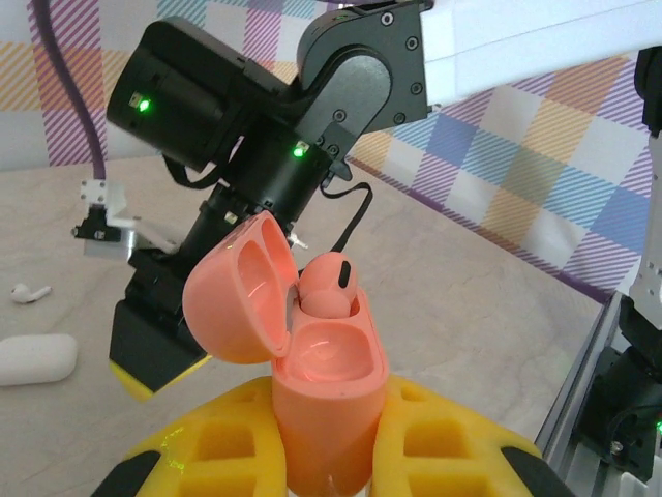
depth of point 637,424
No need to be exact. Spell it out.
forty-three centimetres

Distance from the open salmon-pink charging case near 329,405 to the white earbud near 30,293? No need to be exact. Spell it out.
forty-three centimetres

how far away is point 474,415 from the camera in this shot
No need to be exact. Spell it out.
seven centimetres

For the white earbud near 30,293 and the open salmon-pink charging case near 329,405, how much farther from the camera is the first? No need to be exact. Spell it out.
thirty-three centimetres

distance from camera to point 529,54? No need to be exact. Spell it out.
twenty-two centimetres

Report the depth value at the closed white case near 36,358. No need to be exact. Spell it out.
thirty-two centimetres

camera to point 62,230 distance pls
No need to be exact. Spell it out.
forty-nine centimetres

